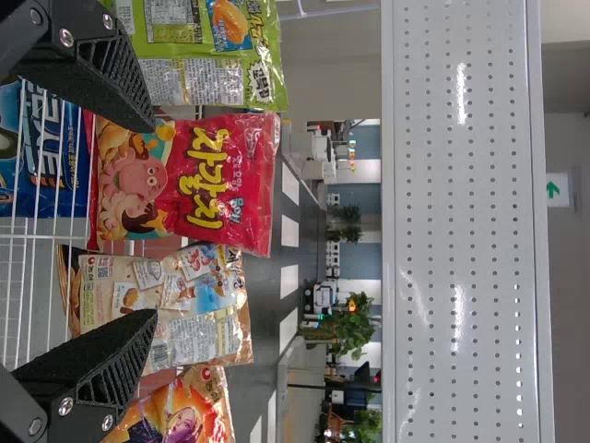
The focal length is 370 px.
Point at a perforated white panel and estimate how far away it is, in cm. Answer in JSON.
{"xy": [466, 222], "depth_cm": 43.8}
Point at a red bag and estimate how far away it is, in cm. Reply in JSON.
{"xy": [184, 179], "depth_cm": 41.4}
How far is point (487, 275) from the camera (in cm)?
43.1
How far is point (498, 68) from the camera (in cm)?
44.4
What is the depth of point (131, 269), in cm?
39.6
